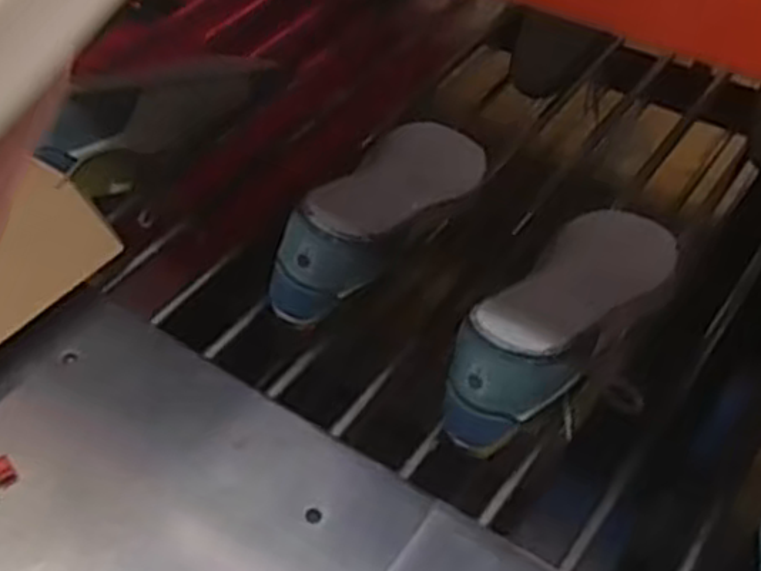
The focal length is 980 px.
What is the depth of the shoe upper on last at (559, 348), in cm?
76.1
